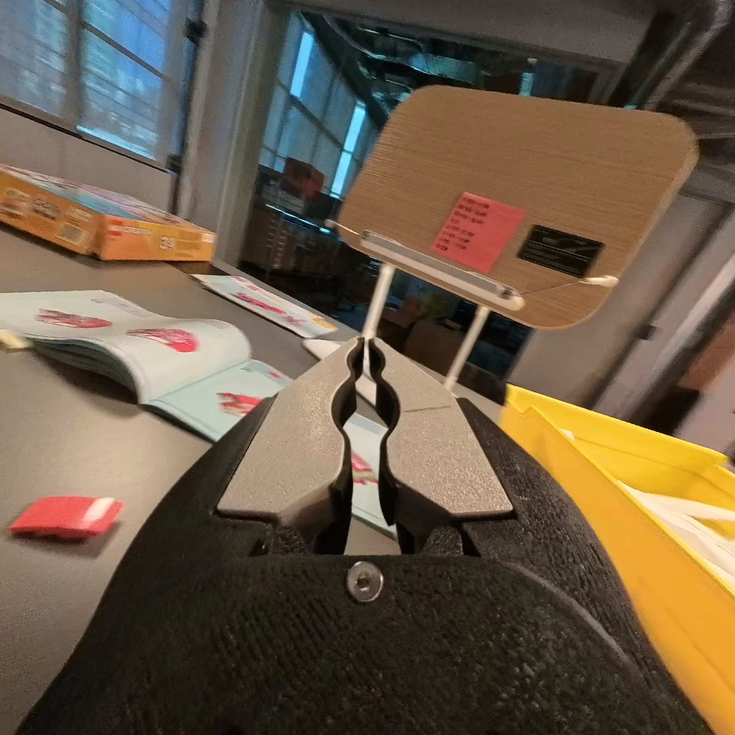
<question>Camera-to-surface at x=195, y=465 range? Report lengths in cm. Roughly is fine.</question>
<answer>~8 cm</answer>
<question>How far would I have to move to get from the surface at x=535, y=51 to the surface at x=563, y=85 in a straight line? Report lengths in cm. Roughly is fine.</question>
<answer>~108 cm</answer>
<question>Check which of the surface at x=667, y=663 and the surface at x=691, y=90 is farther from the camera.</question>
<answer>the surface at x=691, y=90</answer>
